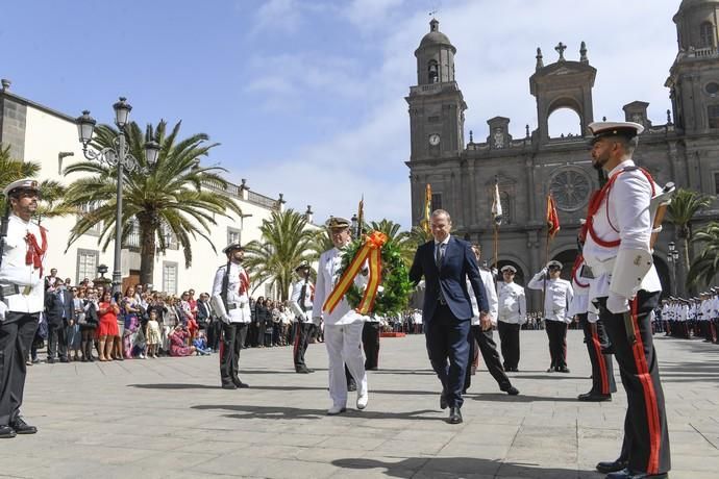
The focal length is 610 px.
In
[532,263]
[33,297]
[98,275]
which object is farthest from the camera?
[532,263]

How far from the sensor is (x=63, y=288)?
14.9 meters

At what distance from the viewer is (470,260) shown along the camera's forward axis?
6371 millimetres

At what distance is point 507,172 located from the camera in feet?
183

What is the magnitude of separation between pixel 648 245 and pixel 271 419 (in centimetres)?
396

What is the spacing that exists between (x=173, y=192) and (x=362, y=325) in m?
19.0

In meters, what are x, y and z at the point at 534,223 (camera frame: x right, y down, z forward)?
(15.33, -1.42, 53.41)

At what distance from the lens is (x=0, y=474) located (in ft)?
12.7

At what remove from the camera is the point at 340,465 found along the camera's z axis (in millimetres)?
4035

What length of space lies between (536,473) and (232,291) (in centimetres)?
612

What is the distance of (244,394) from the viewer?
26.8 feet

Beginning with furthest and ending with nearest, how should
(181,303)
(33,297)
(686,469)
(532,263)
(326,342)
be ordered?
(532,263) → (181,303) → (326,342) → (33,297) → (686,469)

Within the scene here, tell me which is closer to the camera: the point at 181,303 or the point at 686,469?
the point at 686,469

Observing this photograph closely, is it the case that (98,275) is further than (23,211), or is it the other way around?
(98,275)

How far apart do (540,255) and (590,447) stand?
4988 centimetres

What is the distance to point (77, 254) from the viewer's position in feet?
94.8

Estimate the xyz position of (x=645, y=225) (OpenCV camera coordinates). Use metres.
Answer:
(1.66, -0.08, 3.54)

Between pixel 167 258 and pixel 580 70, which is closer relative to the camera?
pixel 167 258

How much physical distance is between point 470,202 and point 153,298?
1642 inches

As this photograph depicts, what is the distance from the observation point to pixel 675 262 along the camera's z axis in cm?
4703

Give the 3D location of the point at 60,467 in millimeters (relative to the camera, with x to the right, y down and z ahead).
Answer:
(-2010, 1533, 4094)

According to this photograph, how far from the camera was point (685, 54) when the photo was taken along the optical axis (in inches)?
2073

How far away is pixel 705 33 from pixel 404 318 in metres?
37.3
